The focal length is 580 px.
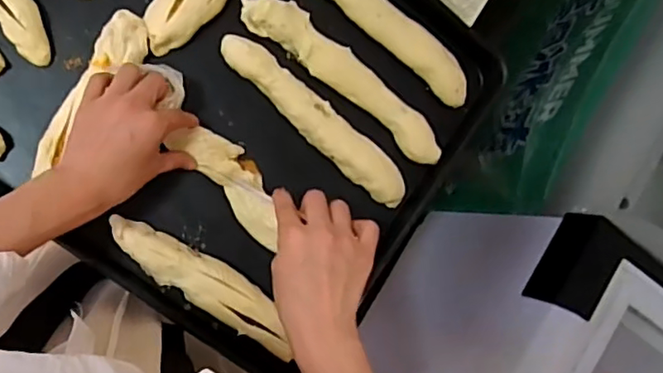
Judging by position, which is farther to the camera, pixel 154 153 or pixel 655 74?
pixel 655 74

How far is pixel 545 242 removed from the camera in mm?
666

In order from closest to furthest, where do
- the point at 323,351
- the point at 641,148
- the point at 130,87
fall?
the point at 323,351
the point at 130,87
the point at 641,148

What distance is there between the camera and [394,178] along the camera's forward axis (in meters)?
0.58

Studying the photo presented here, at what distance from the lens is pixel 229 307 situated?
523 mm

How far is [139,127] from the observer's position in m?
0.45

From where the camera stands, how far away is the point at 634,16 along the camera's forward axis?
83.3 cm

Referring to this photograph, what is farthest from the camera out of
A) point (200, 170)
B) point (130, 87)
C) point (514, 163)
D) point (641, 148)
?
point (514, 163)

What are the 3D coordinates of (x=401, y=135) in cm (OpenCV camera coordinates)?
(6.8, -5.0, 59.5)

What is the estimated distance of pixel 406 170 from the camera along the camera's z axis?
601 mm

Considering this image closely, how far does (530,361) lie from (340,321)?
0.823 feet

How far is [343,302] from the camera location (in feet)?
1.40

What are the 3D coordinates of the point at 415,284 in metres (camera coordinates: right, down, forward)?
(0.115, 0.139, 0.828)

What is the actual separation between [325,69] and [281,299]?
24.3 cm

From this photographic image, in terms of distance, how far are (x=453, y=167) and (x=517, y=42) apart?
32.6cm

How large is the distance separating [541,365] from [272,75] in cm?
37.8

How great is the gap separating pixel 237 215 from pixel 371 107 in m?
0.17

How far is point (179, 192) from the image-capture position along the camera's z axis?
1.756ft

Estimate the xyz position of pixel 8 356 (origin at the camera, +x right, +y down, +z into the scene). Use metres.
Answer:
(-0.175, 0.092, 0.296)

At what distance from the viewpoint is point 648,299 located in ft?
2.05

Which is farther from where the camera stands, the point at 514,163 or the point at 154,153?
the point at 514,163

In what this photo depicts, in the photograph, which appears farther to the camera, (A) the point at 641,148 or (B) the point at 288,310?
(A) the point at 641,148
